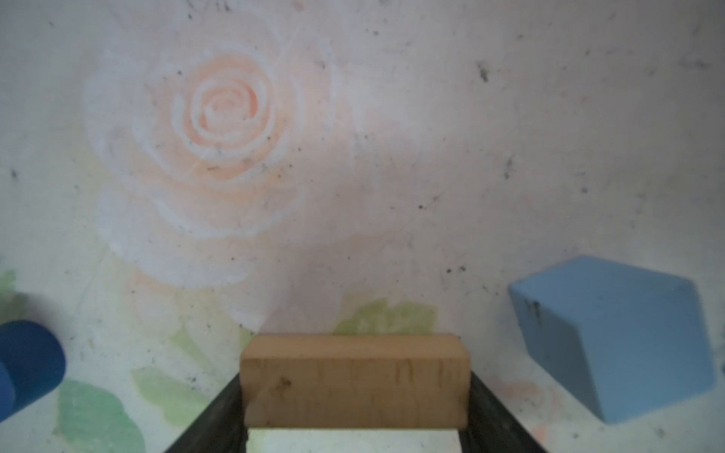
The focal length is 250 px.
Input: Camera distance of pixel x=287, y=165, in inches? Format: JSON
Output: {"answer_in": 3.5}
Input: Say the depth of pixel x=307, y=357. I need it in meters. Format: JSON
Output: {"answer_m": 0.081}
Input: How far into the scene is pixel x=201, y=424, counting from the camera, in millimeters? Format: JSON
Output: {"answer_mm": 68}
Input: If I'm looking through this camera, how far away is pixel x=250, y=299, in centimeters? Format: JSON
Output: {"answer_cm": 9.5}
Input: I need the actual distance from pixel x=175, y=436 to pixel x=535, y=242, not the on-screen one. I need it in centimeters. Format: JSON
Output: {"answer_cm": 15.7}
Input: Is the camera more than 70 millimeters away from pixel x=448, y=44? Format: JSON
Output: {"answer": true}
